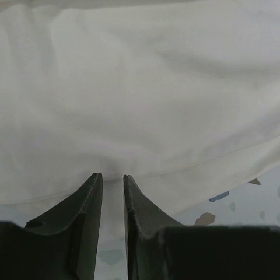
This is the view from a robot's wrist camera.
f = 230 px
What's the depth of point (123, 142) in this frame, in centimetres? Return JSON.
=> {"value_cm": 16.9}
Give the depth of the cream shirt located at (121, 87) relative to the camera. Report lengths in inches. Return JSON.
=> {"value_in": 6.4}
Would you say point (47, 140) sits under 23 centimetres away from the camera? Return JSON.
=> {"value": true}
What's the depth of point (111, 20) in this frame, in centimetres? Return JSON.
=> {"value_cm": 15.5}
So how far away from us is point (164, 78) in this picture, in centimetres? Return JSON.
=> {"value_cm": 16.8}
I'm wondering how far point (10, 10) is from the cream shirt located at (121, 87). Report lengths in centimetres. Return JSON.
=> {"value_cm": 8.7}
